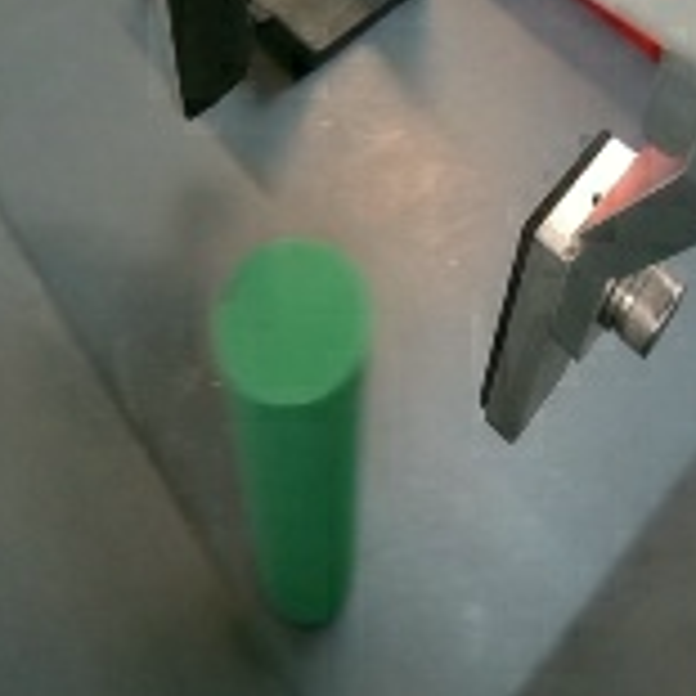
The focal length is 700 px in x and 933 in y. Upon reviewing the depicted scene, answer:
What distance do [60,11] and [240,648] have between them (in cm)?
27.3

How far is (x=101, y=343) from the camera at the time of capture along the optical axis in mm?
264

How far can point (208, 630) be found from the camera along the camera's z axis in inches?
7.72

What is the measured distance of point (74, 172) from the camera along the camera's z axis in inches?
11.91

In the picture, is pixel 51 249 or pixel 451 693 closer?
pixel 451 693

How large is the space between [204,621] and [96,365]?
0.320 ft

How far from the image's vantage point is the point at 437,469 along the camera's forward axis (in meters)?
0.243

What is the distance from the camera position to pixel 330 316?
0.477 ft

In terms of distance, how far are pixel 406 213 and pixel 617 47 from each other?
132mm

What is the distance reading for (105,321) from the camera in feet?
0.880

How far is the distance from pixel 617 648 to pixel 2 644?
158 millimetres

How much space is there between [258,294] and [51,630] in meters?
0.081

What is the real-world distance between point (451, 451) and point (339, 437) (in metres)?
0.103

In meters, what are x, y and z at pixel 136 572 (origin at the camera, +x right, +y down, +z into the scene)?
(-0.059, 0.047, 0.194)

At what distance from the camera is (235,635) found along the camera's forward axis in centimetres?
20.2

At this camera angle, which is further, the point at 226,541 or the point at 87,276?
the point at 87,276

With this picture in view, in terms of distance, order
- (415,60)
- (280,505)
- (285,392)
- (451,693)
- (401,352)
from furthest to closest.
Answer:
(415,60) → (401,352) → (451,693) → (280,505) → (285,392)

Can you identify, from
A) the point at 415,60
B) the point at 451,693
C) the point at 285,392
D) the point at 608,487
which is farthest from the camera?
the point at 415,60

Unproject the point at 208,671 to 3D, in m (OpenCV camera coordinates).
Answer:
(-0.038, 0.065, 0.187)

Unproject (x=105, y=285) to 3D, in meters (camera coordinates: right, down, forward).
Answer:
(-0.097, -0.019, 0.276)

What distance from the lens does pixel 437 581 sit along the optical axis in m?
0.226

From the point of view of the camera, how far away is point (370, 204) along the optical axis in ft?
0.968

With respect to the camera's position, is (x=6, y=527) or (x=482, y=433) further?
(x=482, y=433)
